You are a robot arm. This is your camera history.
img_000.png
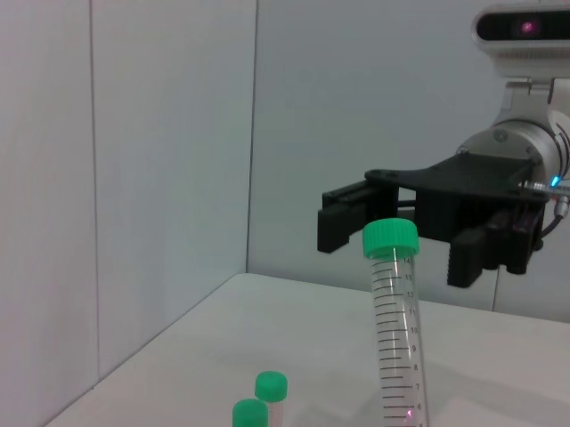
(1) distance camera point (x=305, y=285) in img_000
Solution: 82.2 centimeters
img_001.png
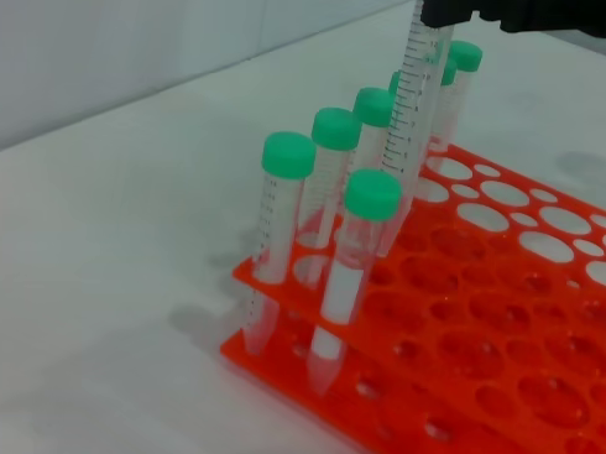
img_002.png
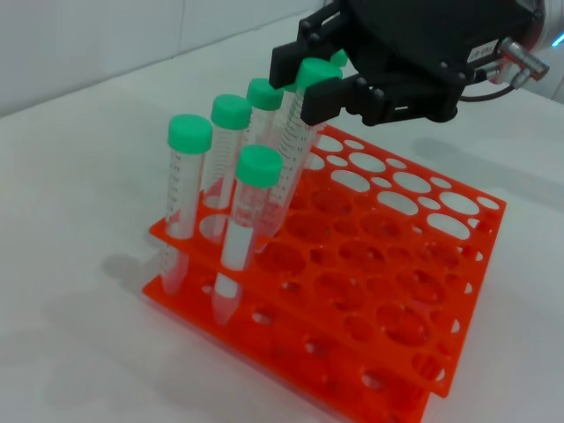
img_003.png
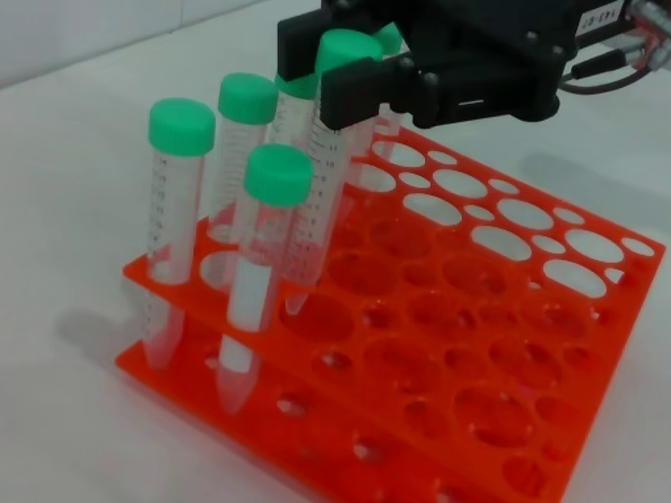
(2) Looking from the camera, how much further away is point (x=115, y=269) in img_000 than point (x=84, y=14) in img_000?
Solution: 8.4 centimeters
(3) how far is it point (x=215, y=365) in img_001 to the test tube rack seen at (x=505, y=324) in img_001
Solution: 12.6 centimeters
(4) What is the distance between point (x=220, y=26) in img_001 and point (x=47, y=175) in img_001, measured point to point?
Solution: 20.9 centimeters
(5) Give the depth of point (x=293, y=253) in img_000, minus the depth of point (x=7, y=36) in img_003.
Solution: 42.5 centimeters
